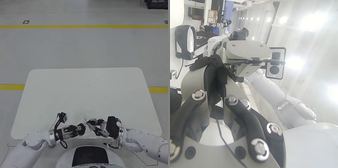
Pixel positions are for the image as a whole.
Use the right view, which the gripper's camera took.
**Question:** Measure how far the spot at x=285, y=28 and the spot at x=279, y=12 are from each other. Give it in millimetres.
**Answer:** Approx. 976mm.

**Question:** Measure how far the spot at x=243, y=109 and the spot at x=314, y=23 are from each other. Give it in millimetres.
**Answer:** Approx. 5992mm.

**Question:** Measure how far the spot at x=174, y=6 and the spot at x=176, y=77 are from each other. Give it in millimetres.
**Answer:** Approx. 2267mm.

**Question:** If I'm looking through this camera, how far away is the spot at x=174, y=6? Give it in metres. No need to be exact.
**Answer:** Approx. 0.32m.

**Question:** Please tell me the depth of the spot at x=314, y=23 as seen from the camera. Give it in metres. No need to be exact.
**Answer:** Approx. 5.12m.

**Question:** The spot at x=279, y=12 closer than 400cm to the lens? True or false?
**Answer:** False.

